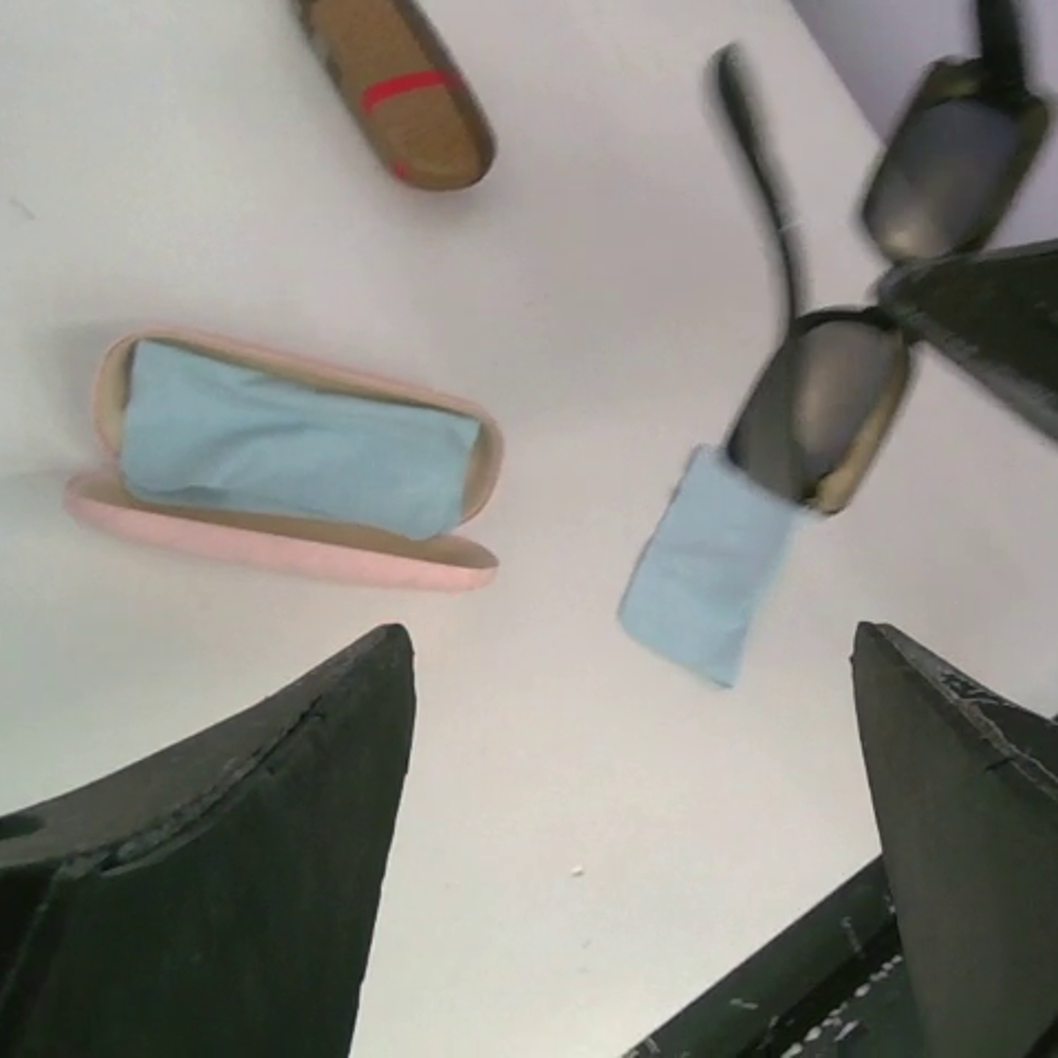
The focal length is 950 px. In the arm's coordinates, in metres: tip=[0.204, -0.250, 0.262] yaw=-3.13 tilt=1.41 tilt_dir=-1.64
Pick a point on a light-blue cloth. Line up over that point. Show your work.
Light-blue cloth: at (245, 441)
Where the gripper would land: (312, 881)
Error right in the picture ≈ -0.057 m
Error up in the picture ≈ 0.161 m
Picture right, in the arm's axes = (cos(yaw), sin(yaw)) = (cos(-3.13), sin(-3.13)) = (-1.000, -0.012)
Picture up, in the arm's axes = (-sin(yaw), cos(yaw)) = (0.012, -1.000)
Move = error right × picture right + error up × picture up = -0.057 × (-1.000, -0.012) + 0.161 × (0.012, -1.000) = (0.059, -0.160) m
Target = tip + move = (0.204, -0.250) + (0.059, -0.160) = (0.263, -0.410) m
Length of the move = √(0.059² + (-0.160)²) = 0.171 m
Lined up before the move (within 0.02 m)? 0.171 ≥ 0.02, so no
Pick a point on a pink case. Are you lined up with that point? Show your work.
Pink case: at (344, 552)
Where the gripper would land: (312, 881)
Error right in the picture ≈ -0.017 m, ignoring height (the point only appears right of the landing spot because of the viewpoint)
Error up in the picture ≈ 0.107 m
Picture right, in the arm's axes = (cos(yaw), sin(yaw)) = (cos(-3.13), sin(-3.13)) = (-1.000, -0.012)
Picture up, in the arm's axes = (-sin(yaw), cos(yaw)) = (0.012, -1.000)
Move = error right × picture right + error up × picture up = -0.017 × (-1.000, -0.012) + 0.107 × (0.012, -1.000) = (0.018, -0.107) m
Target = tip + move = (0.204, -0.250) + (0.018, -0.107) = (0.222, -0.357) m
Length of the move = √(0.018² + (-0.107)²) = 0.109 m
Lined up (within 0.02 m)? 0.109 ≥ 0.02, so no
